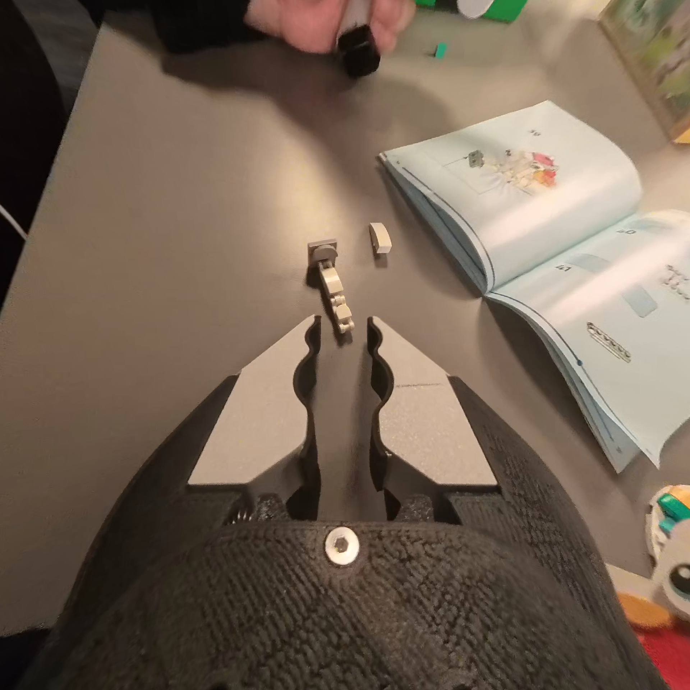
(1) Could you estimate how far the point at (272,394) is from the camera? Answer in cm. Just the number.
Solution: 8.8
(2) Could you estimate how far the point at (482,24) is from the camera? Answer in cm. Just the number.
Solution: 29.1
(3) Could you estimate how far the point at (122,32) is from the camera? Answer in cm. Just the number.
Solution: 20.8
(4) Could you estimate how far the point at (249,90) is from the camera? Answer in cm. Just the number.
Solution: 21.0
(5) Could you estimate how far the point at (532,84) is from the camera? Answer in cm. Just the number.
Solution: 27.1
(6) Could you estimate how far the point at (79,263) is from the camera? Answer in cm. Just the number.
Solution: 15.0
